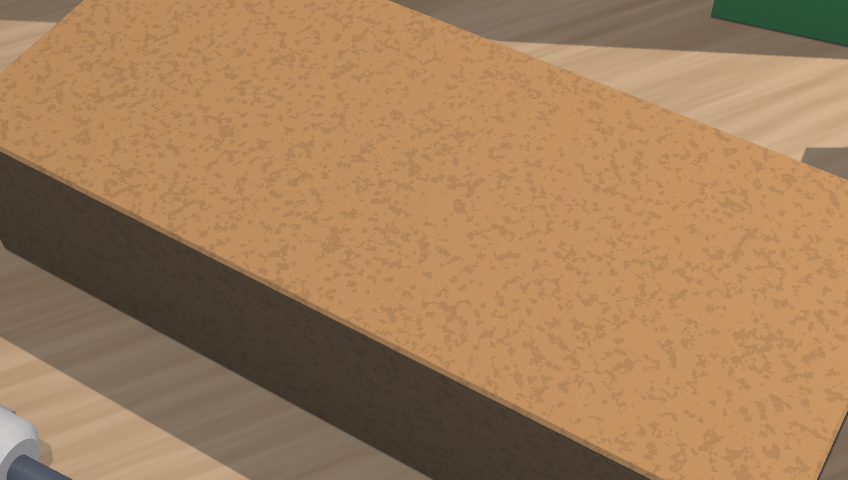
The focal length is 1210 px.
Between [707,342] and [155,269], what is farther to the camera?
[155,269]

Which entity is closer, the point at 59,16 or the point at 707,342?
the point at 707,342

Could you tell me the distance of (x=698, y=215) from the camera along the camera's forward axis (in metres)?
0.260

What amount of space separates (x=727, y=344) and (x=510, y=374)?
4.4 centimetres

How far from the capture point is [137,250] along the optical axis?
0.901 ft

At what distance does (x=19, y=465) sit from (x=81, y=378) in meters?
0.034

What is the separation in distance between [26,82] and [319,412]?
0.345 feet

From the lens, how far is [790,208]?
0.854ft

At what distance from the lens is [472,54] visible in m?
0.292

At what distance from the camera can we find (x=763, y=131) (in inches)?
13.43

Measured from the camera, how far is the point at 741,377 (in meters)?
0.235

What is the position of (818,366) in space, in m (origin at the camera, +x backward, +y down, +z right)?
(-0.236, 0.025, 0.077)

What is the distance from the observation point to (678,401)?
0.761ft

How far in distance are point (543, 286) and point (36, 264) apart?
0.142 meters

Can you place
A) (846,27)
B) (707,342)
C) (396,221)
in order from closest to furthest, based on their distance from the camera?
(707,342) < (396,221) < (846,27)

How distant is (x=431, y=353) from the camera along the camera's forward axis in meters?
0.240

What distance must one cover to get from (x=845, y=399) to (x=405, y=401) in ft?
0.288

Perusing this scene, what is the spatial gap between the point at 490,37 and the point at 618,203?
0.120 m

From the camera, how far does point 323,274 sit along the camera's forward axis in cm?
25.2

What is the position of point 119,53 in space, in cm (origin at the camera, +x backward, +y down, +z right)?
(-29.5, -4.5, -7.4)

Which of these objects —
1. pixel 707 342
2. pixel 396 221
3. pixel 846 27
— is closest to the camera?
pixel 707 342

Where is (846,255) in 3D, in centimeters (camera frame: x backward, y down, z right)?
(-25.2, 0.3, 8.8)
